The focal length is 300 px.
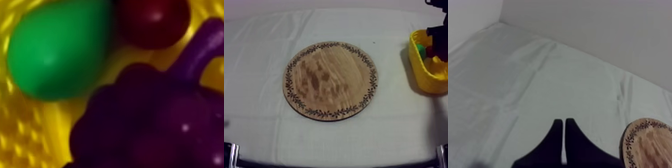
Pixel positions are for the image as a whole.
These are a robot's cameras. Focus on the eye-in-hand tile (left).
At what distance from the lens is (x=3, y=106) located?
0.608 feet

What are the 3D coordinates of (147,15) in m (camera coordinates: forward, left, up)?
(0.176, -0.021, 0.042)

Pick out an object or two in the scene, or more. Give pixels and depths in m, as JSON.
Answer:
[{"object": "small red fruit", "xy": [153, 11], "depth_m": 0.174}]

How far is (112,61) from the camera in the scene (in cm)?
21.6

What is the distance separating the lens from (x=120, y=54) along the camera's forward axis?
215mm

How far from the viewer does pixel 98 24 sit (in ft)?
0.594

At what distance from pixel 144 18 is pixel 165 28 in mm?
14

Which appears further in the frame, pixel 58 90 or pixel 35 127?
pixel 35 127

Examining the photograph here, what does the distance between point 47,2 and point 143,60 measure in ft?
0.277

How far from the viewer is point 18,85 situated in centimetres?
18.1

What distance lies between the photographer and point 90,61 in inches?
7.12

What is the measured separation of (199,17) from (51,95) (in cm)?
11.5

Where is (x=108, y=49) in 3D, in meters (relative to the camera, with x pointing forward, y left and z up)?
(0.196, 0.002, 0.023)

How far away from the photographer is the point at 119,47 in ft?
0.701

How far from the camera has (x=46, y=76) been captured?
0.175 meters

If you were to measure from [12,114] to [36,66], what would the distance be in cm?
4.4

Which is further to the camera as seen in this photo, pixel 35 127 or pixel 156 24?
pixel 35 127
